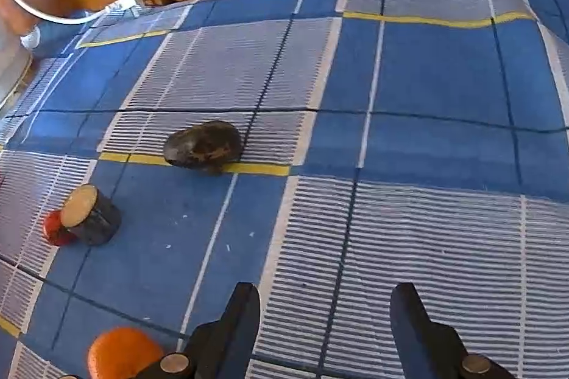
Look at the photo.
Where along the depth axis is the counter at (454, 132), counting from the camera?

About 21.7 cm.

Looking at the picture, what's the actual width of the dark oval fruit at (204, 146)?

Around 2.9 cm, I'd say.

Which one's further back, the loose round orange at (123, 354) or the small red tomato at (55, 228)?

That's the small red tomato.

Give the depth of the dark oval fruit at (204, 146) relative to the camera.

It's 20.6 cm away.

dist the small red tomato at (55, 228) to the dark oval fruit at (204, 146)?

It's about 12.7 cm.

